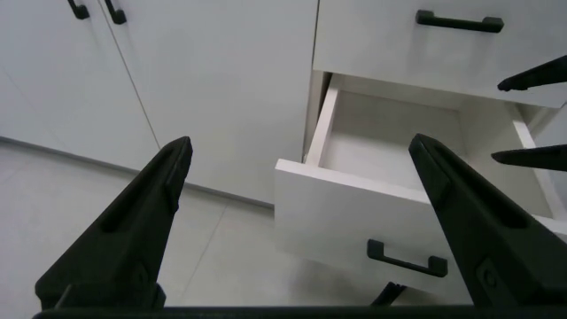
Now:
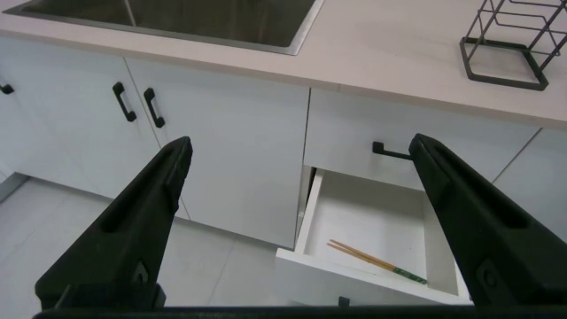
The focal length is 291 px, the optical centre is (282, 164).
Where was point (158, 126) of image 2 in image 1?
[116, 23]
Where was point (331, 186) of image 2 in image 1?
[347, 122]
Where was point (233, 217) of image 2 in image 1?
[222, 167]
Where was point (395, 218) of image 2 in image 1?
hidden
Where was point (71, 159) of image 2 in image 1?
[23, 99]
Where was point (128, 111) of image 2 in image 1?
[77, 5]
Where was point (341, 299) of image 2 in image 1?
[371, 242]
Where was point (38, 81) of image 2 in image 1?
out of view
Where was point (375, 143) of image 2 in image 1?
[420, 13]
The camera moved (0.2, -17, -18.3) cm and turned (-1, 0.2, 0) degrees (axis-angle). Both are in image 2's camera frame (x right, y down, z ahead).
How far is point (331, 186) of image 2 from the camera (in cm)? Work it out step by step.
In image 1: (347, 122)
Lens distortion: small
With the camera's turn undone = (347, 122) rotated by (1, -0.2, 0) degrees = (346, 117)
Shift in y = 117 - 186 = -69 px
Pixels from centre = 117 - 164 = -47 px
Depth = (focal length * move down - pixels from centre * move ahead) / shift = (291 * (-17) - (-47) * (-18.3)) / (-69) = (-4947 - 860.1) / (-69) = -5807.1 / (-69) = 84.2 cm
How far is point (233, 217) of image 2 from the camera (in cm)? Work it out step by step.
In image 1: (222, 167)
Lens distortion: small
With the camera's turn undone = (222, 167) rotated by (1, -0.2, 0) degrees = (221, 162)
Shift in y = 162 - 217 = -55 px
Pixels from centre = 162 - 164 = -2 px
Depth = (focal length * move down - pixels from centre * move ahead) / shift = (291 * (-17) - (-2) * (-18.3)) / (-55) = (-4947 - 36.6) / (-55) = -4983.6 / (-55) = 90.6 cm
